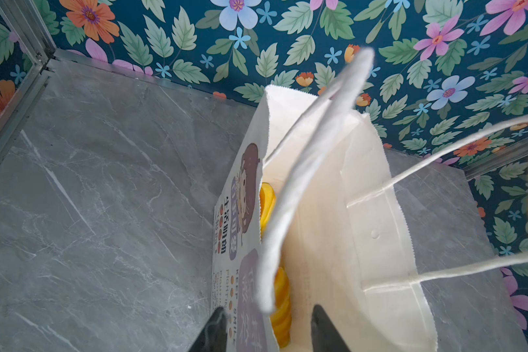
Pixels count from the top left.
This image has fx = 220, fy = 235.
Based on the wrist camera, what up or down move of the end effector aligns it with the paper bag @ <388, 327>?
7.1 cm down in the wrist view.
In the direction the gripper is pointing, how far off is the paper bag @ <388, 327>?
The paper bag @ <388, 327>: 4.3 cm.
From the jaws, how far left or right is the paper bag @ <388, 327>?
Just about 9.1 cm to the right.
